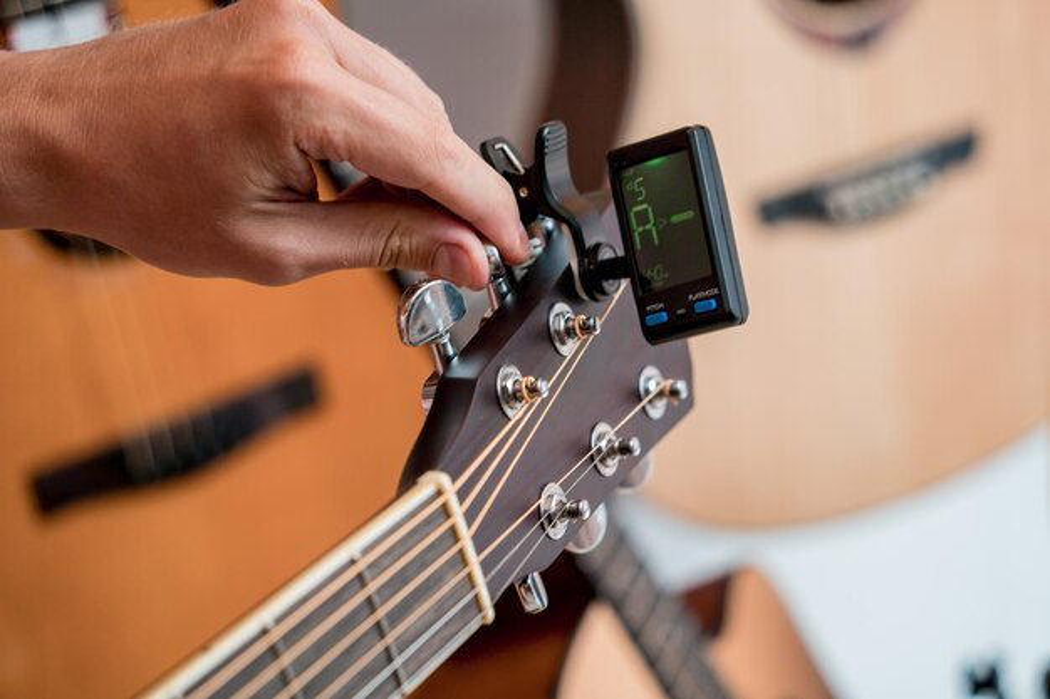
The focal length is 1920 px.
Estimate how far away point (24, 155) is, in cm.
53.6
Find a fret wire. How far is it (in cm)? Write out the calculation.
Pixel: (381, 622)
Edges: (363, 565), (403, 686)
Size in the image = √((403 - 363)² + (686 - 565)²) = 127 px
Actual size ≈ 3.5 cm
Depth = focal length · actual size / size in the image = 1920 · 3.5 / 127 = 52.9 cm
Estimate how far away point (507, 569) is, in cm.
56.0
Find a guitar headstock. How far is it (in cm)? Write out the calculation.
Pixel: (545, 414)
Edges: (482, 569), (613, 213)
Size in the image = √((613 - 482)² + (569 - 213)²) = 379 px
Actual size ≈ 11.3 cm
Depth = focal length · actual size / size in the image = 1920 · 11.3 / 379 = 57.2 cm
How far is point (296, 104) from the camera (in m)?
0.508
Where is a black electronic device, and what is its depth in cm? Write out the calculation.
Pixel: (649, 225)
Edges: (499, 138), (747, 302)
Size in the image = √((747 - 499)² + (302 - 138)²) = 297 px
Actual size ≈ 8.6 cm
Depth = focal length · actual size / size in the image = 1920 · 8.6 / 297 = 55.6 cm
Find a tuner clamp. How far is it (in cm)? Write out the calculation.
Pixel: (559, 207)
Edges: (502, 138), (614, 292)
Size in the image = √((614 - 502)² + (292 - 138)²) = 190 px
Actual size ≈ 5.7 cm
Depth = focal length · actual size / size in the image = 1920 · 5.7 / 190 = 57.6 cm
